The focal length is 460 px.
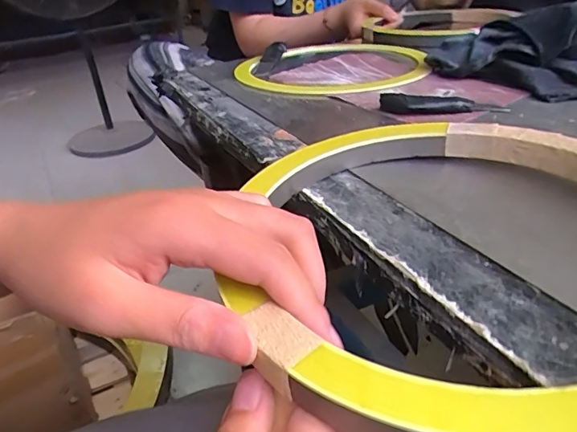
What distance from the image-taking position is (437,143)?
11.94 inches

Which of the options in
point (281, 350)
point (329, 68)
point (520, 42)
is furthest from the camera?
point (329, 68)

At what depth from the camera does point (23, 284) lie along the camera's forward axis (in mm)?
183

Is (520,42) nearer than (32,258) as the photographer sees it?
No

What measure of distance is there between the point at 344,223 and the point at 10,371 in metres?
0.666

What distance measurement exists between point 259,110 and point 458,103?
0.168 m

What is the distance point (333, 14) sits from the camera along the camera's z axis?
0.766 meters

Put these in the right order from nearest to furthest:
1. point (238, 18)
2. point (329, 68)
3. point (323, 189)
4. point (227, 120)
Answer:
point (323, 189)
point (227, 120)
point (329, 68)
point (238, 18)

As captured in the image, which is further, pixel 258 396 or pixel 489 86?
pixel 489 86

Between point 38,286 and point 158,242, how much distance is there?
52mm

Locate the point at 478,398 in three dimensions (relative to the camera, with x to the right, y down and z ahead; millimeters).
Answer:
(57, 55, 139)

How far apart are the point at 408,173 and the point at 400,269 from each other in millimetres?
111

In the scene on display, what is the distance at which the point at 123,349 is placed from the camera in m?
0.957

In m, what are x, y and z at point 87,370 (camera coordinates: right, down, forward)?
(-0.427, 0.329, 0.980)

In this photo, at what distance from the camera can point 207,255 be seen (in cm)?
17.3

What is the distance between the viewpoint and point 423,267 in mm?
216

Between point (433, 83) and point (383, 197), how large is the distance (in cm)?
24.0

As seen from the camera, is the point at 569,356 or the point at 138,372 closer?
the point at 569,356

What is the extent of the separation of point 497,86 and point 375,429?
1.255 feet

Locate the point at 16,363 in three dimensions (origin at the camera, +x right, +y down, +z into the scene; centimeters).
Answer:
(-40.6, 22.0, 68.8)

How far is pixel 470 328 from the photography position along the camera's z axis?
7.28 inches

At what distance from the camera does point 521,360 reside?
6.62 inches

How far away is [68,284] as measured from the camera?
0.173 m
